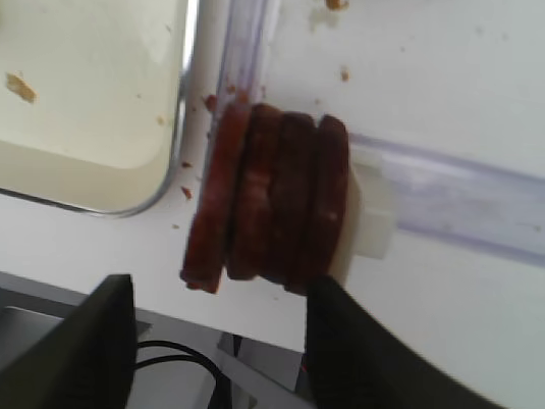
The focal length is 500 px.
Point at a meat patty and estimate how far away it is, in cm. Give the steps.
Pixel: (252, 210)
Endpoints: (245, 279), (266, 105)
Span in pixels = √((266 − 245)² + (279 − 105)²) = 175 px
True span ≈ 5.6 cm
Depth = focal length × true span ÷ span in pixels = 500 × 5.6 ÷ 175 = 16.0 cm
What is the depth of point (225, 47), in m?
0.18
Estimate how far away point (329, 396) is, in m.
0.10
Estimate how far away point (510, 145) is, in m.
0.18
